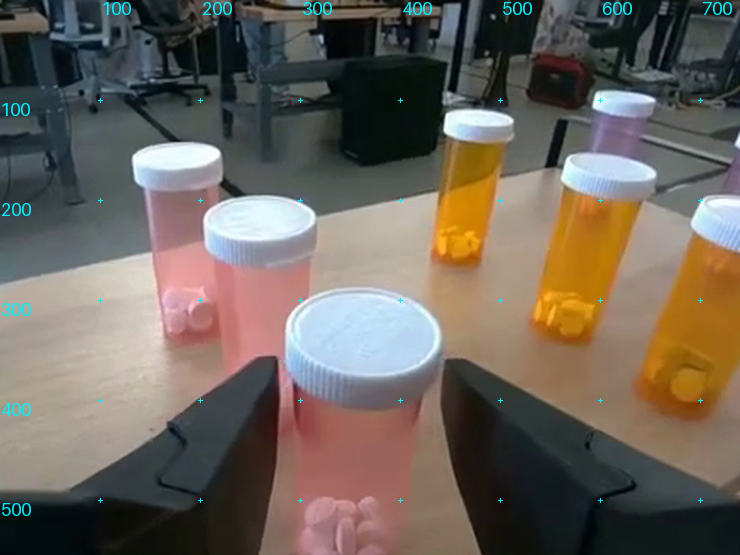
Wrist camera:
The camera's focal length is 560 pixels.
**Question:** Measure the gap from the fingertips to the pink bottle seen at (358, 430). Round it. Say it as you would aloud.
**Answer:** Two centimetres

